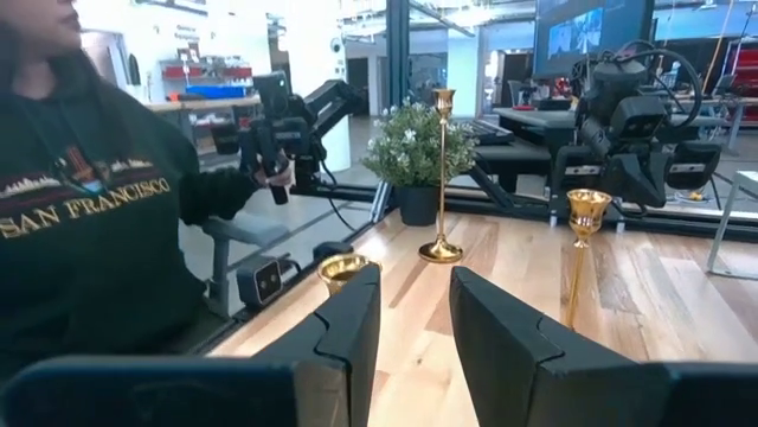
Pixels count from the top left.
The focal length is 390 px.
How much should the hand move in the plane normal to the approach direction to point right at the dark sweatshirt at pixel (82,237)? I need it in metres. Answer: 0.328 m to the left, then 0.110 m down
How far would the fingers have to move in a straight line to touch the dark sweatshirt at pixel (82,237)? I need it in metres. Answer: approx 0.443 m
